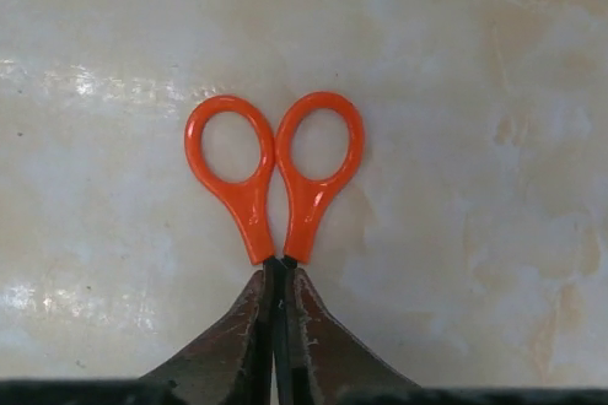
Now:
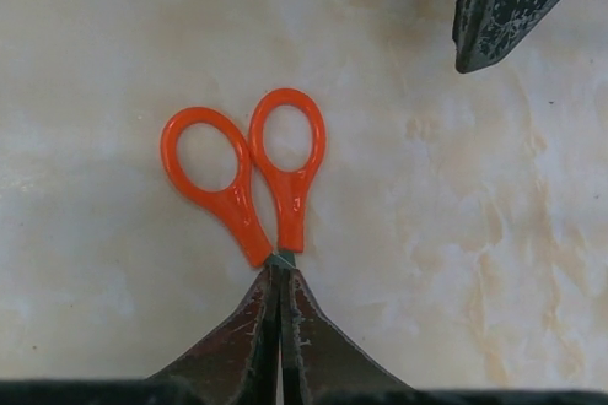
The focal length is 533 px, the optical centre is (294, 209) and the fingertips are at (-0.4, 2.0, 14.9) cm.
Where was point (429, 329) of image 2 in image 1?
[481, 351]
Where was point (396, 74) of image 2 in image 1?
[496, 65]
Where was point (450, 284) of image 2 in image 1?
[517, 309]
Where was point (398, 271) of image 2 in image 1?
[456, 284]
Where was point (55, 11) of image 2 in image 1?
out of view
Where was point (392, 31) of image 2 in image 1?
[502, 14]
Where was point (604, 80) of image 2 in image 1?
out of view
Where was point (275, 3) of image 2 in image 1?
out of view
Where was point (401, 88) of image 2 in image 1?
[499, 83]
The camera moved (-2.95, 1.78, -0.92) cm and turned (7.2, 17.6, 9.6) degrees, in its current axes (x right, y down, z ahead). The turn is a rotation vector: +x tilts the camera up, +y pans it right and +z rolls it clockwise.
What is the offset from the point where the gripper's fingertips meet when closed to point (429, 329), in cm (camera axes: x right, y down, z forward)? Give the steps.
Match in image 1: (481, 351)
Lens distortion: small
With the camera's turn undone = (481, 351) rotated by (-7.2, -17.6, -9.6) degrees = (340, 395)
Parallax in x = 340 - 429 = -89 px
Pixels from centre = 340 - 294 = 46 px
Depth = (focal length * move right - pixels from centre * move ahead) / parallax = (533 * (-2.95) - 46 * (-0.92)) / (-89) = (-1572.35 - (-42.32)) / (-89) = -1530.03 / (-89) = 17.2 cm
Right of the camera = (x - centre x) * depth / focal length = (429 - 294) * 17.2 / 533 = 4.4 cm
Down from the camera = (y - centre y) * depth / focal length = (329 - 209) * 17.2 / 533 = 3.9 cm
From the fingertips = (right, down, depth) - fingertips = (4.4, 3.9, 17.2) - (-0.4, 2.0, 14.9) = (4.8, 1.9, 2.3) cm
Would closing now pinch that exact spot? no
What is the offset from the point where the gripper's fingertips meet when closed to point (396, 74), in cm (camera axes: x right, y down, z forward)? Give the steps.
Match in image 1: (496, 65)
Lens distortion: small
With the camera's turn undone = (496, 65) rotated by (-7.2, -17.6, -9.6) degrees = (302, 125)
Parallax in x = 302 - 396 = -94 px
Pixels from centre = 302 - 294 = 8 px
Depth = (focal length * move right - pixels from centre * move ahead) / parallax = (533 * (-2.95) - 8 * (-0.92)) / (-94) = (-1572.35 - (-7.36)) / (-94) = -1564.99 / (-94) = 16.6 cm
Right of the camera = (x - centre x) * depth / focal length = (396 - 294) * 16.6 / 533 = 3.2 cm
Down from the camera = (y - centre y) * depth / focal length = (74 - 209) * 16.6 / 533 = -4.2 cm
From the fingertips = (right, down, depth) - fingertips = (3.2, -4.2, 16.6) - (-0.4, 2.0, 14.9) = (3.6, -6.2, 1.7) cm
Would closing now pinch that exact spot? no
